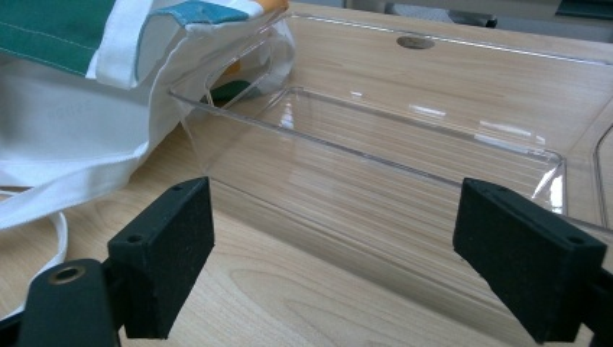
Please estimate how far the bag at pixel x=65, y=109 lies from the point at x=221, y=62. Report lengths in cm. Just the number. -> 17.0
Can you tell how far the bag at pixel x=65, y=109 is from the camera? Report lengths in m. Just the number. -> 0.291
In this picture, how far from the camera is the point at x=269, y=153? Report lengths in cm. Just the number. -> 26.8
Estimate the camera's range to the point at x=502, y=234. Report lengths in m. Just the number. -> 0.079
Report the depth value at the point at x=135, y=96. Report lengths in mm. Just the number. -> 279
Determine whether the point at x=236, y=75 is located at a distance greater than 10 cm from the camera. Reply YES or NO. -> YES
